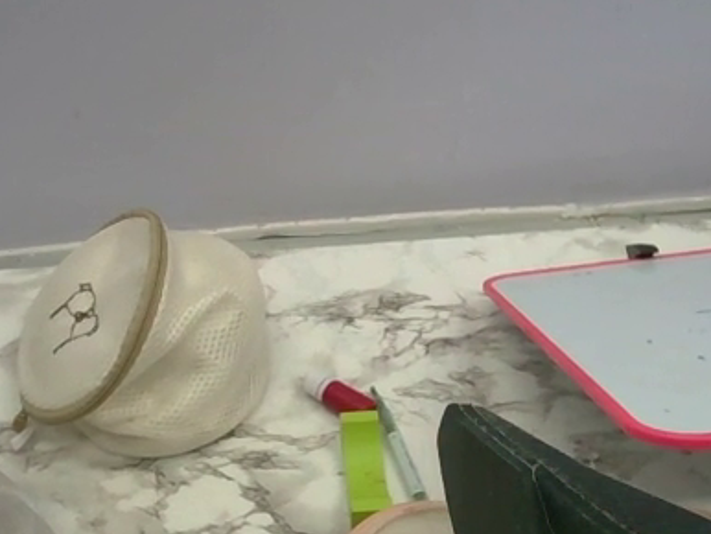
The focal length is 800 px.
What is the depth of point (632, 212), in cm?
67.6
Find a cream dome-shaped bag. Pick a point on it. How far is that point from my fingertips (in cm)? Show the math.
Where the fingertips would meet: at (200, 423), depth ≈ 14.9 cm
Cream dome-shaped bag: at (151, 332), depth ≈ 48.4 cm
Forward = object depth − fingertip depth = 48.4 − 14.9 = 33.5 cm
Right of the fingertips ≈ -4.6 cm
Down from the fingertips ≈ -1.3 cm
Distance = √(forward² + right² + down²) = √(33.5² + (-4.6)² + (-1.3)²) = 33.8 cm
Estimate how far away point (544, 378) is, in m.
0.56
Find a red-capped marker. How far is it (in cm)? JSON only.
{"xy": [347, 394], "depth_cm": 54.1}
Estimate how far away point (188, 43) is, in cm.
59.9
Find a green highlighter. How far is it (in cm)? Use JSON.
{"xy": [363, 461], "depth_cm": 51.1}
